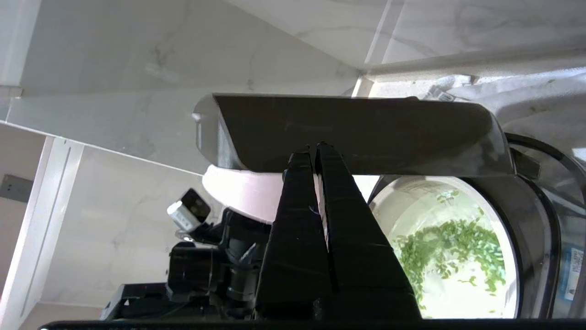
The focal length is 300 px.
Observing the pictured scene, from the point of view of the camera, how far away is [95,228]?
1.158 meters

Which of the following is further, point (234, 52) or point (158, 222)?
point (158, 222)

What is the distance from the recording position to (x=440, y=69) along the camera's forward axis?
628 millimetres

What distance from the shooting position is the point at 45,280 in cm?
111.6

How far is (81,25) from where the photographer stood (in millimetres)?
593

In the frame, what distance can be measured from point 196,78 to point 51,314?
109.5cm

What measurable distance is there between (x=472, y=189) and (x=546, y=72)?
23.4 cm

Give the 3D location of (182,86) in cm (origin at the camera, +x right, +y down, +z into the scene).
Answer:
(-26.5, -18.9, 70.3)

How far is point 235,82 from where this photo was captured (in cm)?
75.8

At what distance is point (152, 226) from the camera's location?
4.099ft

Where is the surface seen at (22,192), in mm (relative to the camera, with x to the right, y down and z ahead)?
(-962, 93, 1035)

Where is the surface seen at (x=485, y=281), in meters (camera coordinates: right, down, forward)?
(0.249, 0.150, 0.378)

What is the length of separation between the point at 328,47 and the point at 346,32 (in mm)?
145

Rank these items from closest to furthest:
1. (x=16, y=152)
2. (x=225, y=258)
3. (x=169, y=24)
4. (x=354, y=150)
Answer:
(x=354, y=150) → (x=225, y=258) → (x=169, y=24) → (x=16, y=152)

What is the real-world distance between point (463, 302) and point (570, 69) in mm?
336

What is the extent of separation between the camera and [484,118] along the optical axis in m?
0.205

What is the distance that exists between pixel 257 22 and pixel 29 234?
0.985 meters

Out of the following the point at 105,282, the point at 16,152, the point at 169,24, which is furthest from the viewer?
the point at 105,282

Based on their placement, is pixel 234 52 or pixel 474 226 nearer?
pixel 474 226

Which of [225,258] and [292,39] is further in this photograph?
[292,39]

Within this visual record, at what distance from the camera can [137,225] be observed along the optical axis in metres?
1.222

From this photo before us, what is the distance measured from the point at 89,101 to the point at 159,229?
77.1 cm

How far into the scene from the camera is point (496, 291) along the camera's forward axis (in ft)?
1.184
